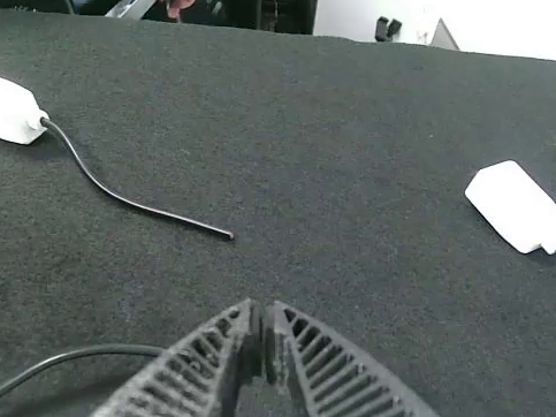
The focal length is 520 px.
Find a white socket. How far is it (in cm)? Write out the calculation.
Location: (517, 207)
Endpoints: (497, 232), (542, 187)
Span in pixels = √((542 - 497)² + (232 - 187)²) = 64 px
Actual span ≈ 3.4 cm
Distance = focal length · actual span / span in pixels = 520 · 3.4 / 64 = 27.6 cm
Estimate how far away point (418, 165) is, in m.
0.304
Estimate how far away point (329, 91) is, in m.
0.348
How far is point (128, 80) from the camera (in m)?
0.340
